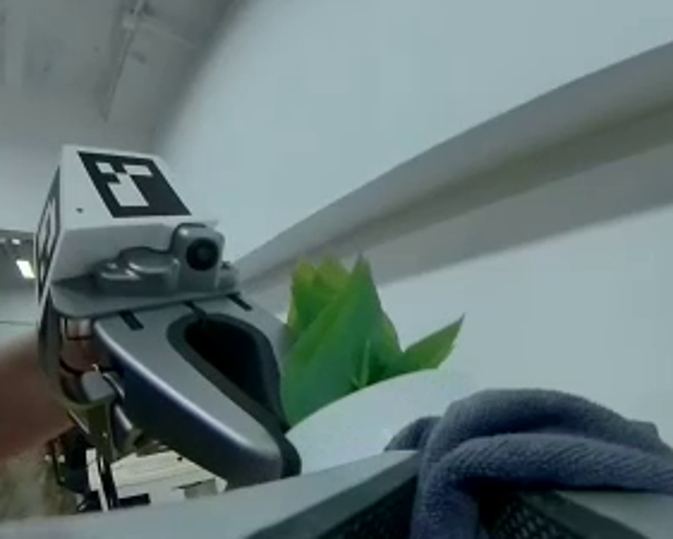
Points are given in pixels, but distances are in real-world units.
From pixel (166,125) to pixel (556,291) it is 3033 mm.
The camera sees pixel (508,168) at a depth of 594 mm.
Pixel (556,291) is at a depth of 505 mm.
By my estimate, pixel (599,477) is 58 mm from the camera.
